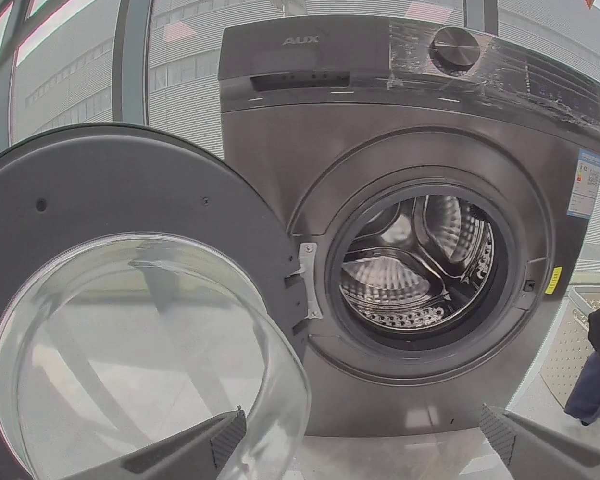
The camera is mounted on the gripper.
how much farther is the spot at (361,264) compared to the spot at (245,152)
33.4 centimetres.
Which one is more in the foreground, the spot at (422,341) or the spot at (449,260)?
The spot at (422,341).
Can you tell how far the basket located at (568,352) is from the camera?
41.6 centimetres.
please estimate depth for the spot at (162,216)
19.8 centimetres.
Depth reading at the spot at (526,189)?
27.0 centimetres.
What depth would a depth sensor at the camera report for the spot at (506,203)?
28.7 centimetres.
